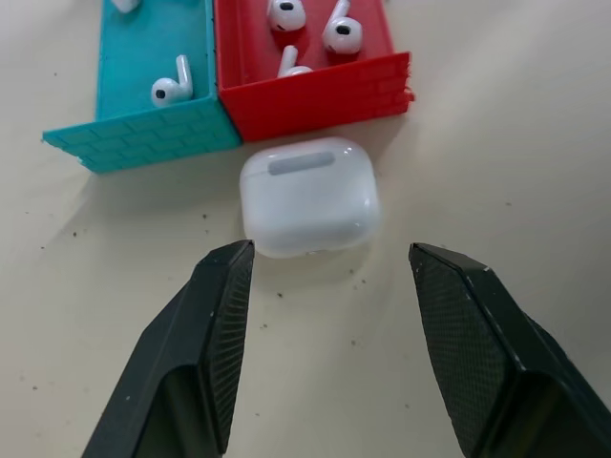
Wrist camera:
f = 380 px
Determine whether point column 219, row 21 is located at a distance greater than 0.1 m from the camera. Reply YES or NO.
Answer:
YES
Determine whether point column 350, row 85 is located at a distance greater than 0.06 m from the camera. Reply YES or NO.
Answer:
YES
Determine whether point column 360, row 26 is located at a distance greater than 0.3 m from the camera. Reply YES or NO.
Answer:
NO
